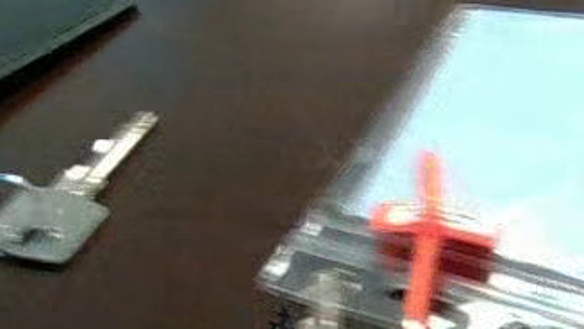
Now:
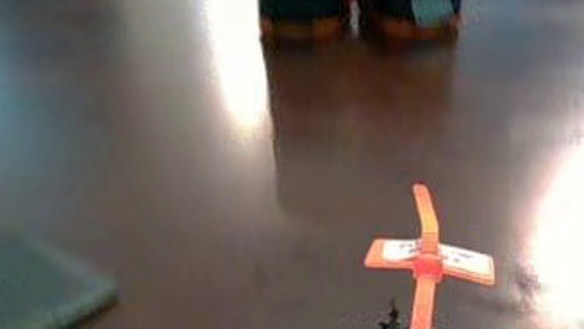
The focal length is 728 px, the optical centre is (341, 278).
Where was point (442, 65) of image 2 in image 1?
out of view
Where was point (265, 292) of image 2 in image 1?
out of view
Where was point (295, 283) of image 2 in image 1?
out of view
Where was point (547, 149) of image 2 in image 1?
out of view
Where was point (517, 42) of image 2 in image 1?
out of view
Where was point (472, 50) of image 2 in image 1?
out of view
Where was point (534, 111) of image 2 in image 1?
out of view
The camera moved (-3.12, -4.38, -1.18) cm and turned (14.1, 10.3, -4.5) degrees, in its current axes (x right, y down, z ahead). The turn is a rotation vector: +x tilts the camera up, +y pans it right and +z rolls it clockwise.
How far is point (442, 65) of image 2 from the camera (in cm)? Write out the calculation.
In image 1: out of view, so can't triangulate
Depth by eye ≈ 44.9 cm
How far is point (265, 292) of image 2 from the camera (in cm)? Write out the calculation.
In image 1: out of view, so can't triangulate
Depth by eye ≈ 26.0 cm
